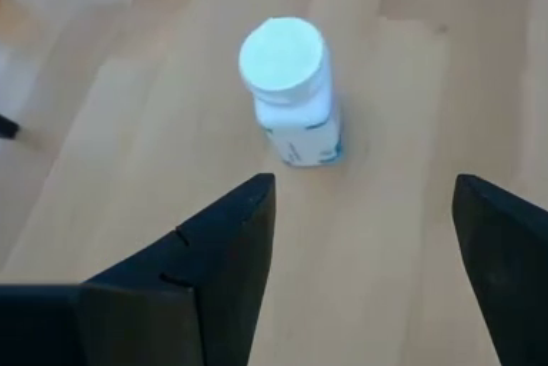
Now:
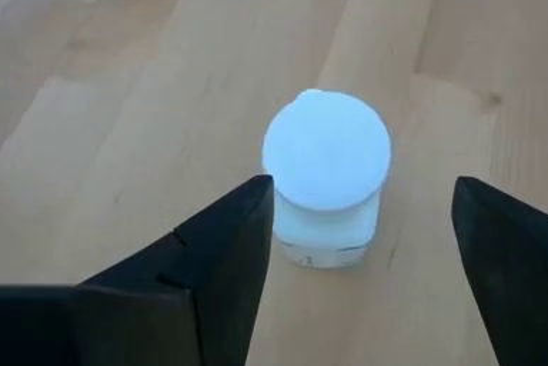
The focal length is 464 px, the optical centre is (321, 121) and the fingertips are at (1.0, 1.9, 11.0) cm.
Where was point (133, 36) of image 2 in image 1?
[161, 25]
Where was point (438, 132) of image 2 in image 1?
[397, 62]
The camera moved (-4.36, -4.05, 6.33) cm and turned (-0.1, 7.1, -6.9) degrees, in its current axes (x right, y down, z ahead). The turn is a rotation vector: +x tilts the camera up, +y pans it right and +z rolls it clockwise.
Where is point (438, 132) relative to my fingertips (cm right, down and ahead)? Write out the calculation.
In image 1: (397, 62)
Lens distortion: small
Without the rotation = (397, 62) rotated by (0.1, -7.1, 6.9) degrees = (345, 68)
Disparity in x = 345 − 438 = -93 px
Pixels from centre = 345 − 321 = 24 px
Depth = (focal length × move right − pixels from centre × move ahead) ÷ disparity = (464 × (-4.36) − 24 × 6.33) ÷ (-93) = (-2023.04 − 151.92) ÷ (-93) = -2174.96 ÷ (-93) = 23.4 cm
Right of the camera = (x − centre x) × depth ÷ focal length = (438 − 321) × 23.4 ÷ 464 = 5.9 cm
Down from the camera = (y − centre y) × depth ÷ focal length = (132 − 121) × 23.4 ÷ 464 = 0.6 cm
Offset = (right, down, depth) − fingertips = (5.9, 0.6, 23.4) − (1.0, 1.9, 11.0) = (4.9, -1.3, 12.4) cm
Between the fingers? no
